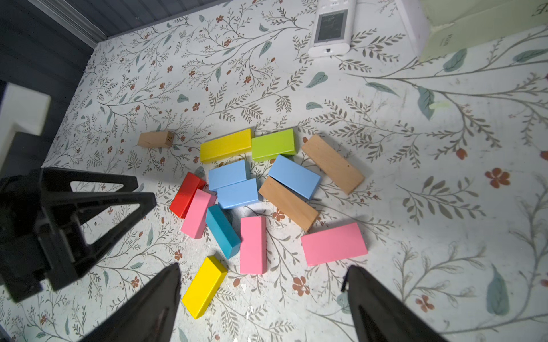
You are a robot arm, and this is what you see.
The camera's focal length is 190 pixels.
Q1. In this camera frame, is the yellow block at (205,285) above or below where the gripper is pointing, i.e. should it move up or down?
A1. Down.

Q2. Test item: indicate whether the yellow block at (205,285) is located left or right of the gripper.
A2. Left.

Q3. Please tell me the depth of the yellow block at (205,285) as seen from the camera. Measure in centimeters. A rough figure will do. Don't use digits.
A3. Twenty-four centimetres.

